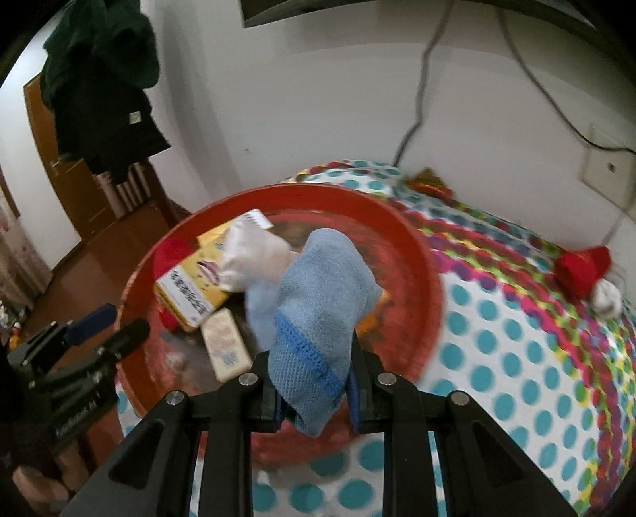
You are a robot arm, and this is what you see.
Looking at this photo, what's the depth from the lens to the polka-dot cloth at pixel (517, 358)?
Roughly 172 millimetres.
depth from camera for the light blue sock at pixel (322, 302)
Estimated at 89 millimetres.
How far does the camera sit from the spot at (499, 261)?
Somewhere near 260 millimetres.
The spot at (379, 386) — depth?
About 74 millimetres.
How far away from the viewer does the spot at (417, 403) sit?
Depth: 64 millimetres.
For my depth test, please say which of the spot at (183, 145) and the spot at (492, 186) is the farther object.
I think the spot at (183, 145).
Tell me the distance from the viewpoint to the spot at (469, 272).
256 millimetres from the camera.
